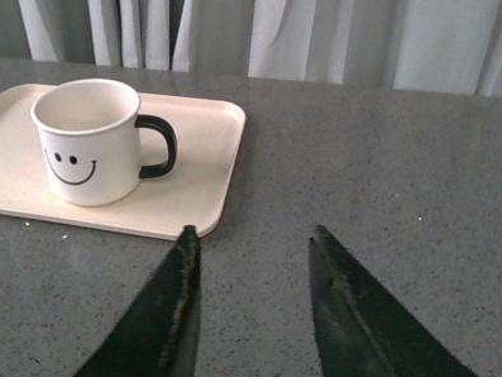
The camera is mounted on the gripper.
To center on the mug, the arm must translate left.
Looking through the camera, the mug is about 43.9 cm away.
